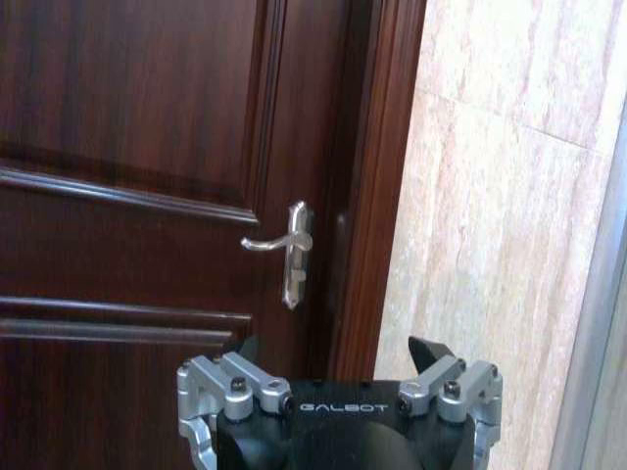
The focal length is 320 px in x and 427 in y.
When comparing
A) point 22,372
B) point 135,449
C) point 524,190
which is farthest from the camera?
point 524,190

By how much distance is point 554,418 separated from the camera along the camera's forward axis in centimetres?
68.9

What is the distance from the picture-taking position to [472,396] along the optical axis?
12.8cm

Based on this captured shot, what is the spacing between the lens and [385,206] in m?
0.483

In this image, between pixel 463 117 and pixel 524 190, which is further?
pixel 524 190

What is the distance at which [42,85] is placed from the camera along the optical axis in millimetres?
434

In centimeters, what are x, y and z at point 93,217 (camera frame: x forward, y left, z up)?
(46.8, 33.7, 2.2)

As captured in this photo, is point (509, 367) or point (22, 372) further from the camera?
point (509, 367)

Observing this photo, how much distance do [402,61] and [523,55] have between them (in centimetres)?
25.6

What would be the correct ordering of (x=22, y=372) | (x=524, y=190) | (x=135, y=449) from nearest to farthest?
(x=22, y=372), (x=135, y=449), (x=524, y=190)

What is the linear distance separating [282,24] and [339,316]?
0.368m

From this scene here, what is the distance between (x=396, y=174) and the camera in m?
0.482

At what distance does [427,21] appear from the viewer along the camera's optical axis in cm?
49.2

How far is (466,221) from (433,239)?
71mm

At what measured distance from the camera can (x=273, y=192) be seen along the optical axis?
0.545 metres

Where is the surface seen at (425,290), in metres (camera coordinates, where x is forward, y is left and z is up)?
(0.545, -0.183, -0.068)

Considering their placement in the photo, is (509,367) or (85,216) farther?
(509,367)

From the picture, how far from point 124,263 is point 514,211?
676mm

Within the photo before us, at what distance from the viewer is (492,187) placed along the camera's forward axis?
1.854ft

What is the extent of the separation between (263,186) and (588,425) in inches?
30.04

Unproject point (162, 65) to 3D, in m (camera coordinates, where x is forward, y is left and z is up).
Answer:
(0.474, 0.237, 0.194)

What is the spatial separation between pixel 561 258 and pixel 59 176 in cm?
89.3

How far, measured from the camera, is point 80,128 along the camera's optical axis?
1.485ft
